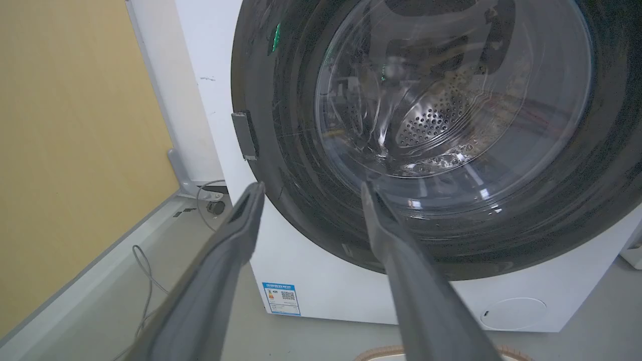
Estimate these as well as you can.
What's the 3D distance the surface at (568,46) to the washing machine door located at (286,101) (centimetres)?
31.7 centimetres
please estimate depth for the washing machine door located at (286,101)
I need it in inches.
11.6 inches
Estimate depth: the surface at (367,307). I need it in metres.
0.488 metres
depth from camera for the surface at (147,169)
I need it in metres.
0.869 metres
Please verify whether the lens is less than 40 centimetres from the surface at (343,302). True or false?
false
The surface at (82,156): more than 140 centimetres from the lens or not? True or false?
false
